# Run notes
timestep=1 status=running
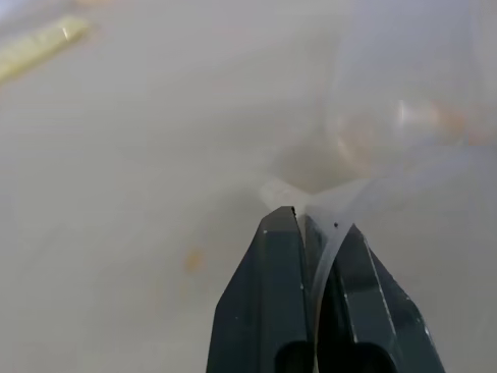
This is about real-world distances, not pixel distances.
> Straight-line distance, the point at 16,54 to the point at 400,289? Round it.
48 cm
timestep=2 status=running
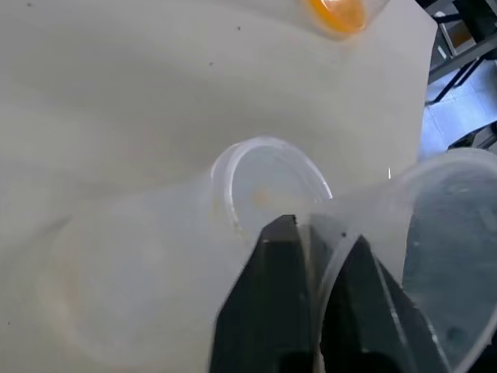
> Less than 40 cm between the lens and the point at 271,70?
Yes
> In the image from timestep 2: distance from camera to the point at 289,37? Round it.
34 cm
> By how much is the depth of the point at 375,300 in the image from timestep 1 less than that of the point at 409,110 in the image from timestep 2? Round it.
36 cm
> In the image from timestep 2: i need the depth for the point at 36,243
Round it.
18 cm
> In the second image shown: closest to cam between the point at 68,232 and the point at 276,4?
The point at 68,232
